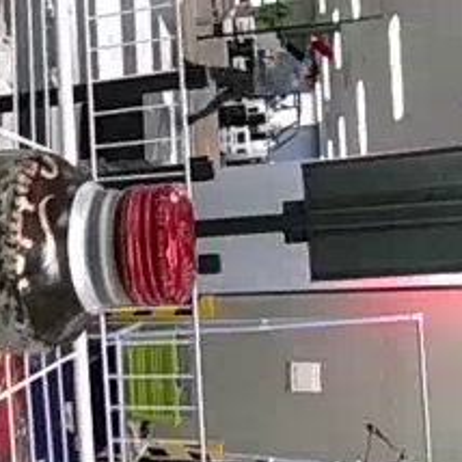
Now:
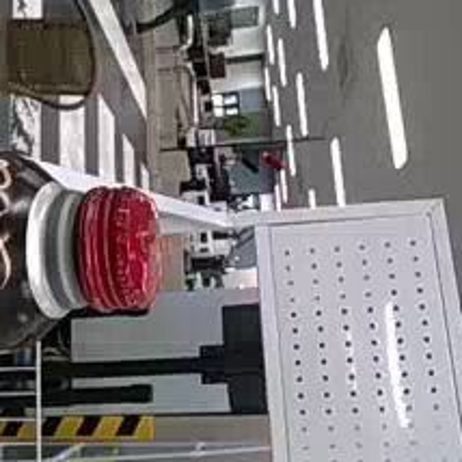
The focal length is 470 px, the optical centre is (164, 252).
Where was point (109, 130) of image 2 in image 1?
[143, 10]
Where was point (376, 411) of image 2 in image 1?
out of view
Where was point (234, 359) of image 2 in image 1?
[319, 216]
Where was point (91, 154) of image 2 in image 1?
[127, 34]
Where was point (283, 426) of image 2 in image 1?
out of view
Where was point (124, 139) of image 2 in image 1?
[160, 24]
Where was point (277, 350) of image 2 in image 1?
out of view
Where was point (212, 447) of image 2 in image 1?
[279, 323]
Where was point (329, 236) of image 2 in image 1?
out of view
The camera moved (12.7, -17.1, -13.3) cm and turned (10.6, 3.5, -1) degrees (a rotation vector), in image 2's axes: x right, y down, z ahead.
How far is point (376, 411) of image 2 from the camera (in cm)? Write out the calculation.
Same point in image 1: out of view, so can't triangulate
Depth ≈ 44.8 cm
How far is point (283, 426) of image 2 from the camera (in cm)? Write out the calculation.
Same point in image 1: out of view, so can't triangulate
Depth ≈ 45.8 cm
